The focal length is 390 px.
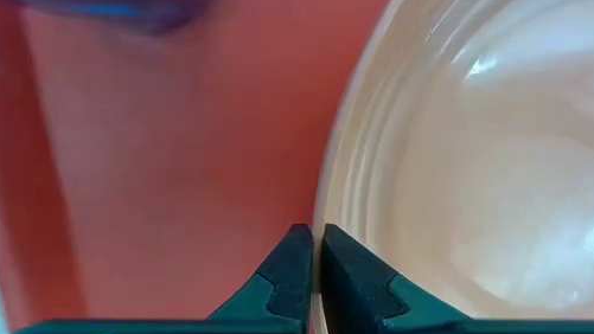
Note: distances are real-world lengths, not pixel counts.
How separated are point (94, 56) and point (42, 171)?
0.163 ft

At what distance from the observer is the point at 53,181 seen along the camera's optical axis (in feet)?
0.495

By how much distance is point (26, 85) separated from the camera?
143mm

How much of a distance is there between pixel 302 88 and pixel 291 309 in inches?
4.55

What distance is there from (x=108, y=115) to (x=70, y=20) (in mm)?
38

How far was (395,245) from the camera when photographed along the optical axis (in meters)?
0.136

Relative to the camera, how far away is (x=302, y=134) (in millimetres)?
164

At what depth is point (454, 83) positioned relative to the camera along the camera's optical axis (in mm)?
133

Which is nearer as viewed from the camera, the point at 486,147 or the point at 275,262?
the point at 275,262

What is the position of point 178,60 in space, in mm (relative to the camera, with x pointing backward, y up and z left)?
(-152, 42, 47)

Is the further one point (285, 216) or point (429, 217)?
point (285, 216)

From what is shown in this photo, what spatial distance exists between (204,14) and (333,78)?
58 millimetres

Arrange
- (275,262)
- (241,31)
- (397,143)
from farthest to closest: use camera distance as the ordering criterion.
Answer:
(241,31) > (397,143) > (275,262)

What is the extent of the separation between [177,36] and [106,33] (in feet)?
0.089

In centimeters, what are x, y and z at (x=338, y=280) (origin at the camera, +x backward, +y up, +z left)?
(-8.0, -2.4, -0.9)

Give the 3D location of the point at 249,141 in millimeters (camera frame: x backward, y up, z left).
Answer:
(-162, 11, 20)

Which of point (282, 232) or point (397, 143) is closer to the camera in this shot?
point (397, 143)

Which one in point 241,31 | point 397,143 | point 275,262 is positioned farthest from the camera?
point 241,31

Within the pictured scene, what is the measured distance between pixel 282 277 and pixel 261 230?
3.86 inches

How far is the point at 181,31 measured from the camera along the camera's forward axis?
15.1 centimetres

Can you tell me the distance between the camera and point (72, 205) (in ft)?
0.508

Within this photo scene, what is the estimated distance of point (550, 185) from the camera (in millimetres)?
151

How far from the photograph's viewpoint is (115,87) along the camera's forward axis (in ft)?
0.493
